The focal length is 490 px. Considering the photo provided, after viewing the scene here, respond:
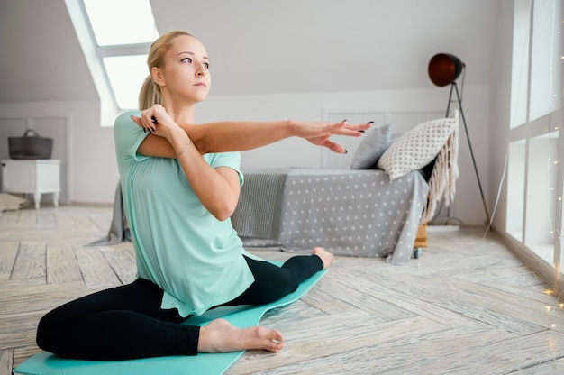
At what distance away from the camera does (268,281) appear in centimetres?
149

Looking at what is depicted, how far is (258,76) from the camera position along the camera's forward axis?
14.9ft

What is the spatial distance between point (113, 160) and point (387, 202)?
3.59m

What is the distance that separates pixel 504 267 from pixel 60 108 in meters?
4.86

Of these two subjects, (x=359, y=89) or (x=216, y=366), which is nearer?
(x=216, y=366)

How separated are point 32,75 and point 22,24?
633mm

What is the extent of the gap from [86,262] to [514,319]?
6.15ft

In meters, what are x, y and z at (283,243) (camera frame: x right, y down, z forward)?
(0.01, 0.32, 2.77)

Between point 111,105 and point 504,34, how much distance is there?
403 centimetres

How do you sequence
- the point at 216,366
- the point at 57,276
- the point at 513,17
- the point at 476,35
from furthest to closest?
the point at 476,35 > the point at 513,17 > the point at 57,276 > the point at 216,366

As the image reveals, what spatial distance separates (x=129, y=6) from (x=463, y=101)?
3.32 m

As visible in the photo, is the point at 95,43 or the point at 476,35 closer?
the point at 476,35

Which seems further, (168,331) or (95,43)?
(95,43)

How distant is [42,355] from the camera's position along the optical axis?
1170 mm

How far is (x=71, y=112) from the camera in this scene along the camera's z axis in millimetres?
5383

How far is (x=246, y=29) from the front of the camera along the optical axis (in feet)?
13.9

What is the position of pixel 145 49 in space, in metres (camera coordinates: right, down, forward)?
(-1.36, -1.38, 4.85)

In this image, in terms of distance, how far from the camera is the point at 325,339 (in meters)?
1.31

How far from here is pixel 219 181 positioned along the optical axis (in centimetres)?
117

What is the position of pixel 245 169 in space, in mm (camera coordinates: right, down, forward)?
(-231, -111, 3070)

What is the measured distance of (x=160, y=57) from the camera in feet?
4.16

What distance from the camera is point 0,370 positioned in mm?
1116

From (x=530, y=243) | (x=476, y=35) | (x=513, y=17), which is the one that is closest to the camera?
(x=530, y=243)
